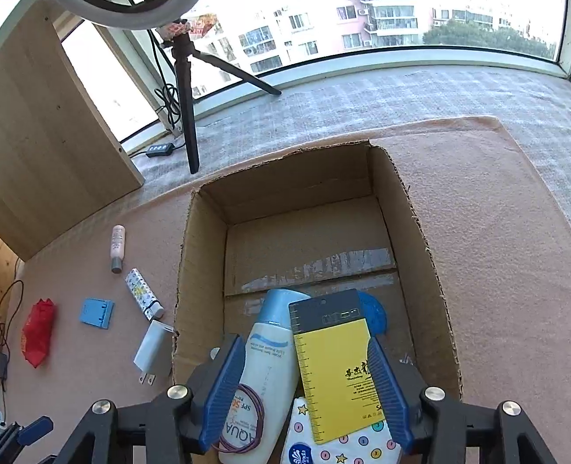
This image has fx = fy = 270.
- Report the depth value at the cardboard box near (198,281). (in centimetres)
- 21.3 cm.
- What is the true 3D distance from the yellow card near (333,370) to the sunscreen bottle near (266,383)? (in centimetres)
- 4.6 cm.
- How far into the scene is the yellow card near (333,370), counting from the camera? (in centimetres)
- 15.4 cm.
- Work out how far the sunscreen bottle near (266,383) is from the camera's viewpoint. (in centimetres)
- 16.1 cm.
